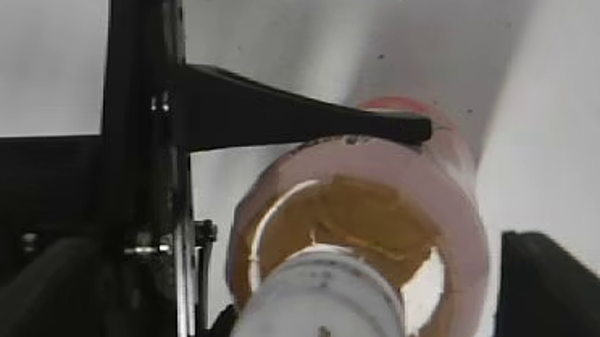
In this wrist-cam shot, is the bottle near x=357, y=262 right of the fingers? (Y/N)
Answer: Y
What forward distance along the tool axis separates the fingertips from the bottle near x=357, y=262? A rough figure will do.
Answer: 2 centimetres ahead.
